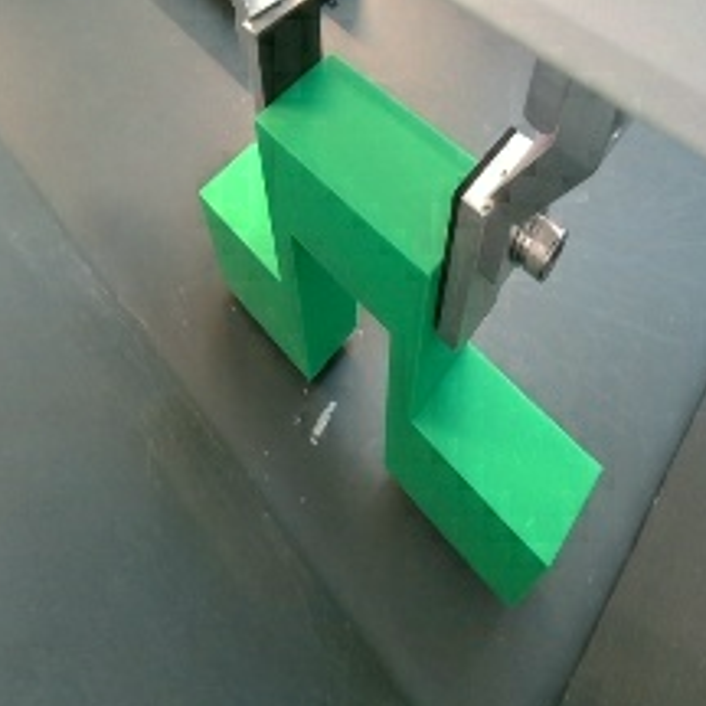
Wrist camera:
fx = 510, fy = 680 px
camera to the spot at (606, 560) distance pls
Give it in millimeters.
~204 millimeters.

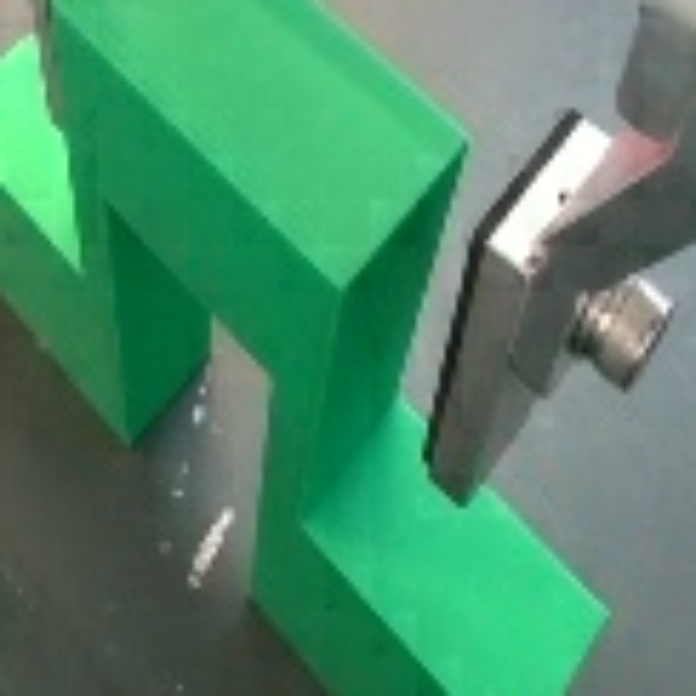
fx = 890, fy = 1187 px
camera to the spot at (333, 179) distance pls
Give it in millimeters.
~131 millimeters.

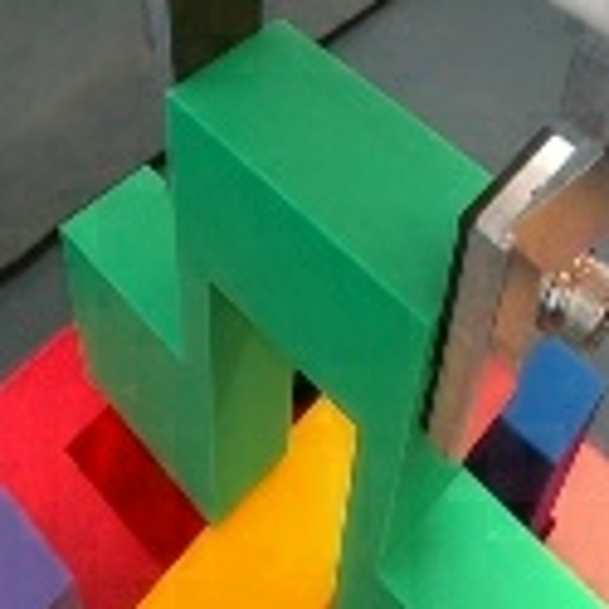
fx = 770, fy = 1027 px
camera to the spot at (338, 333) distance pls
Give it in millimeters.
~137 millimeters.

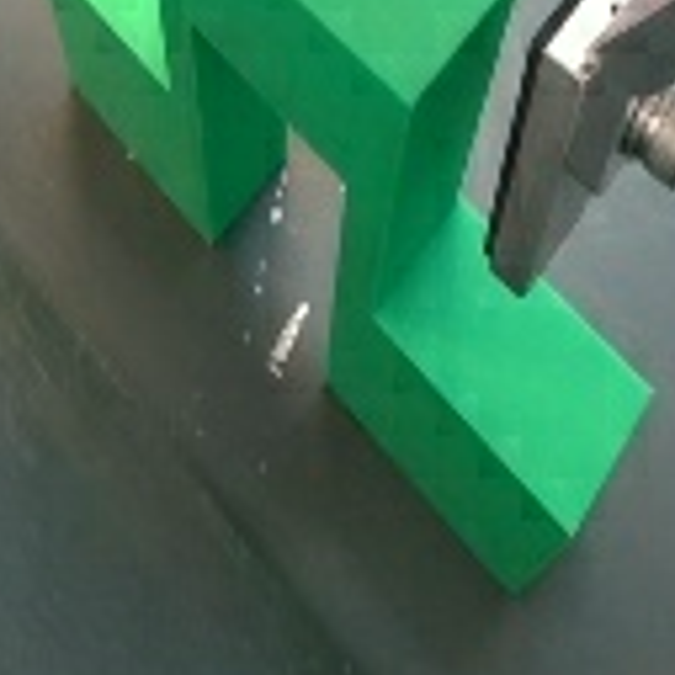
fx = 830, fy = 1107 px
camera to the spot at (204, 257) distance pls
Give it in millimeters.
~225 millimeters.

